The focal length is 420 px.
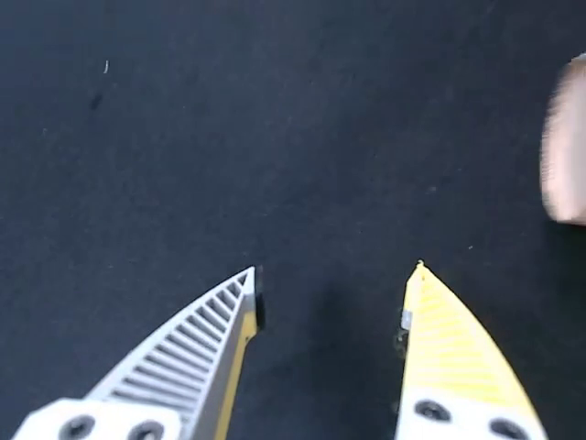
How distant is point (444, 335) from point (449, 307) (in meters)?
0.012

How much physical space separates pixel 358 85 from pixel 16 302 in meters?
0.157

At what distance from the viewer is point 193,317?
103 mm

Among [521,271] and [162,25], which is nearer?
[521,271]

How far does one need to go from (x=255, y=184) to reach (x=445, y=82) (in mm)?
84

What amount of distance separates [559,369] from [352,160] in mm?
98

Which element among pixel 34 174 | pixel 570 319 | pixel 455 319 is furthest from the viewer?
pixel 34 174

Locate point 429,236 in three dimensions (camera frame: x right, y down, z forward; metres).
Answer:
(0.053, 0.008, 0.149)

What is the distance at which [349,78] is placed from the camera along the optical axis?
16.8 centimetres

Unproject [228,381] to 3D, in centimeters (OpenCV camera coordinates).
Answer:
(-1.2, 3.8, 9.5)

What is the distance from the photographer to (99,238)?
0.531 ft

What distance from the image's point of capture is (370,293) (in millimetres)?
146

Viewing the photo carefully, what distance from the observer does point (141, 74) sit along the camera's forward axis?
0.178 metres

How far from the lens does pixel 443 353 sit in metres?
0.093

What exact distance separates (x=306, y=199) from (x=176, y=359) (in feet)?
0.271

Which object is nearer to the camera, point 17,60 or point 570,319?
point 570,319

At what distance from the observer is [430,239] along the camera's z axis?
0.149m

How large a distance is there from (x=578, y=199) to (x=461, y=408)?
0.086m

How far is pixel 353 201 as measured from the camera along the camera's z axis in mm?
155

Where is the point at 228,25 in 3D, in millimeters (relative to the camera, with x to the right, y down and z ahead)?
(-23, -82, 180)

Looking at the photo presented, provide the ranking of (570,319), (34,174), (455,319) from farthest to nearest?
(34,174), (570,319), (455,319)

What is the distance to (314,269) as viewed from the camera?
0.494ft

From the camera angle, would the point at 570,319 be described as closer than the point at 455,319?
No
